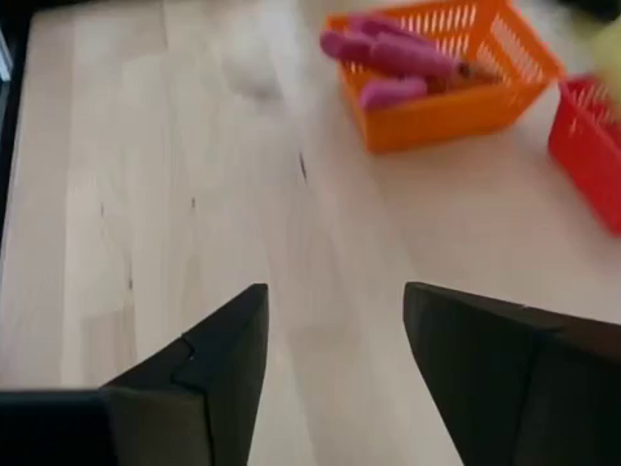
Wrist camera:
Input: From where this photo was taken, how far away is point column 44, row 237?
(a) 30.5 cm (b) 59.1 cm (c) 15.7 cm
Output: (a)
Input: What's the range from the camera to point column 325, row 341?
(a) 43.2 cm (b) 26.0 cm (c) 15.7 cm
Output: (b)
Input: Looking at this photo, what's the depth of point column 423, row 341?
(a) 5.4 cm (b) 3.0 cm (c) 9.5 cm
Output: (c)
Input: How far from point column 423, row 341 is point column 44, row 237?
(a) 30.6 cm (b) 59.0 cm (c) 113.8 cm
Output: (a)
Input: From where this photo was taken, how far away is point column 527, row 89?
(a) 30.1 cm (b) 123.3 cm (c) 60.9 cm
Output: (a)
